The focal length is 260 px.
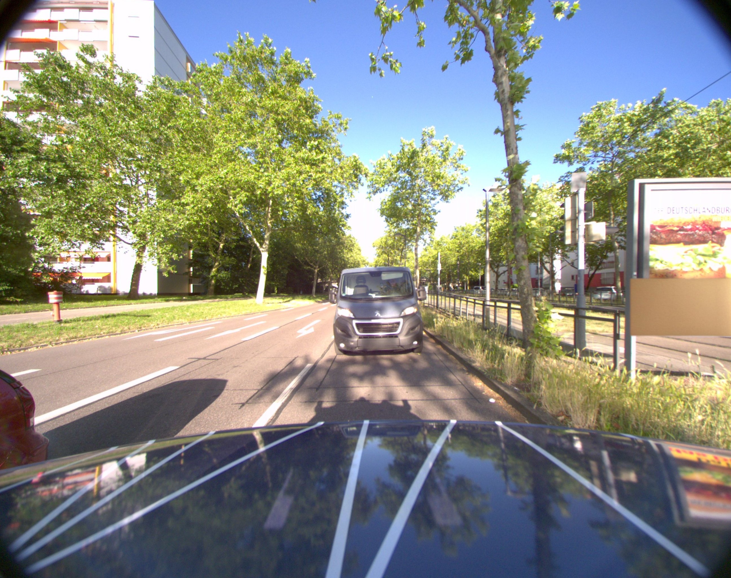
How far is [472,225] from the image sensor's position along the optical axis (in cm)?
4059

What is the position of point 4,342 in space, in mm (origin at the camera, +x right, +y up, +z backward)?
(-10831, -1499, -7674)

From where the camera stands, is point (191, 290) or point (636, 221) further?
point (191, 290)

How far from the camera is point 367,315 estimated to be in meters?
5.42

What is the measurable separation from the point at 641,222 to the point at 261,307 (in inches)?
848

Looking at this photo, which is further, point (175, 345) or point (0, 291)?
point (0, 291)

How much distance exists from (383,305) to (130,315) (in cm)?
1417

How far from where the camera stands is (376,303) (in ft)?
19.9

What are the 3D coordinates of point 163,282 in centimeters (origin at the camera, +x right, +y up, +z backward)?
(-2849, 135, -3587)

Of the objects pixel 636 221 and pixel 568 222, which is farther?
pixel 568 222

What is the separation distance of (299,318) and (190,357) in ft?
29.2

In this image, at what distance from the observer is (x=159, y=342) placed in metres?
9.06

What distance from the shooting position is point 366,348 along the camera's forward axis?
5.32m

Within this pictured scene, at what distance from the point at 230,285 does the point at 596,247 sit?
1518 inches

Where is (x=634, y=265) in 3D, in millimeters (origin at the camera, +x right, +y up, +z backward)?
(3348, 325, -3218)

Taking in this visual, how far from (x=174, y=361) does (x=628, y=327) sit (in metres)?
8.98

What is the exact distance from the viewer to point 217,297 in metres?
29.6

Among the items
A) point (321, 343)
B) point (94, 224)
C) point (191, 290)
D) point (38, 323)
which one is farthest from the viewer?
point (191, 290)

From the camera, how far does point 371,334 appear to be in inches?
212

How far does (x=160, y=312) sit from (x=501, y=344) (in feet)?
56.6

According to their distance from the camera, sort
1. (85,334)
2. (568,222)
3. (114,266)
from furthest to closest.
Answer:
(114,266) > (85,334) > (568,222)

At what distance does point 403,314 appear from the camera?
18.4ft

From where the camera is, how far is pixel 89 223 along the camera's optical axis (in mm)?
15998
